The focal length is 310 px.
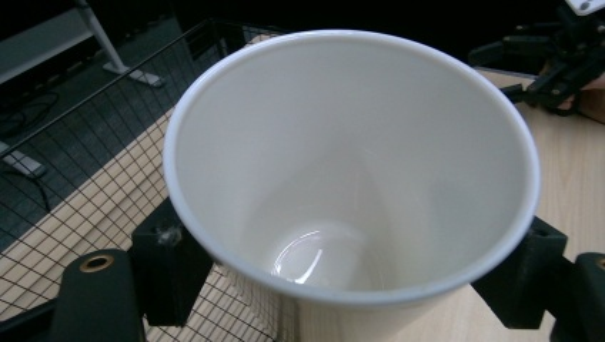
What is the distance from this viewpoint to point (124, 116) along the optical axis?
1.623 m

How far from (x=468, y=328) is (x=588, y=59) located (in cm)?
30.6

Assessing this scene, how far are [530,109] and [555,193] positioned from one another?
14.6 centimetres

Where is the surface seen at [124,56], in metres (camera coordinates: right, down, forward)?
(-1.208, -0.782, 2.089)

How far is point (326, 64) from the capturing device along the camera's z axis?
0.255 feet

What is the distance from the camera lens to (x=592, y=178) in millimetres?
342

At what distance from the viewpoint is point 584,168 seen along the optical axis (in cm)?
35.2

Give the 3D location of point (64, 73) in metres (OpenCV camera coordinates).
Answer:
(-1.590, -0.656, 2.053)

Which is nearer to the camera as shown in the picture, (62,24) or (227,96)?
(227,96)

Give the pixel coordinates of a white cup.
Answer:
(350, 177)

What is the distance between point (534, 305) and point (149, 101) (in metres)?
1.899

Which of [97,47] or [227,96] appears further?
[97,47]

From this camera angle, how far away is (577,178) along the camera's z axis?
344 millimetres

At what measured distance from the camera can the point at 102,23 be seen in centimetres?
198.0

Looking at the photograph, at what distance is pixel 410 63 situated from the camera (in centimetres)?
7.2

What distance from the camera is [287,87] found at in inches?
3.13

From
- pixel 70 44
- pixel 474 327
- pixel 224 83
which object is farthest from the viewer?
pixel 70 44

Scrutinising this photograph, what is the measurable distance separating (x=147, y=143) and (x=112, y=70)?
6.418 ft
